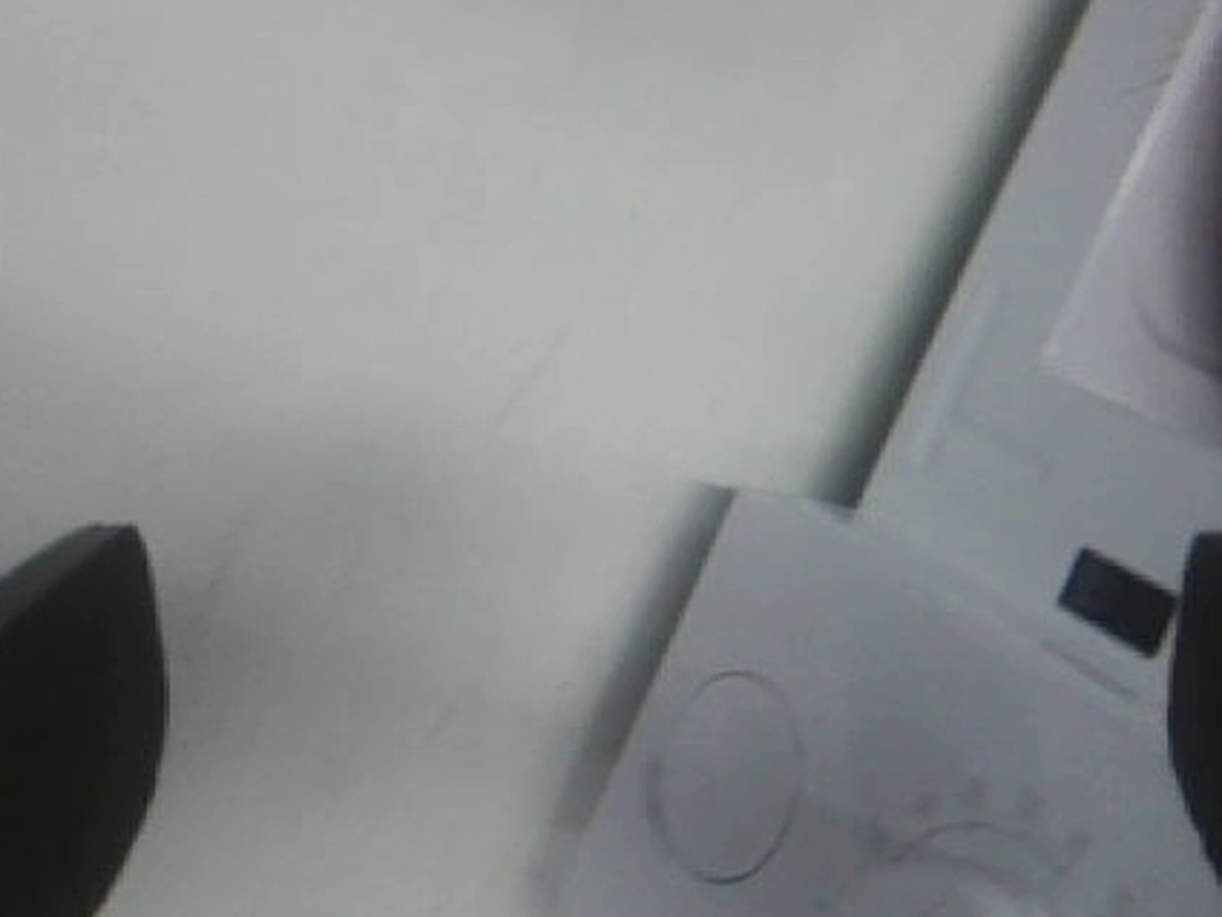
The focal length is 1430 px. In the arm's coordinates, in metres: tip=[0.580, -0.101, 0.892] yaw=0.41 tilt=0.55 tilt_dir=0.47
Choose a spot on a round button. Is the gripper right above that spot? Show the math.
Round button: at (723, 774)
Spot straight below the gripper: (217, 220)
Error right in the picture ≈ 0.077 m
Error up in the picture ≈ -0.114 m
Picture right, in the arm's axes = (cos(yaw), sin(yaw)) = (cos(0.41), sin(0.41)) = (0.917, 0.399)
Picture up, in the arm's axes = (-sin(yaw), cos(yaw)) = (-0.399, 0.917)
Move = error right * picture right + error up * picture up = 0.077 * (0.917, 0.399) + (-0.114) * (-0.399, 0.917) = (0.116, -0.074) m
New position = tip + move = (0.580, -0.101) + (0.116, -0.074) = (0.696, -0.175) m
Length of the move = sqrt(0.116^2 + (-0.074)^2) = 0.138 m
Lined up (within 0.02 m)? 0.138 >= 0.02, so no
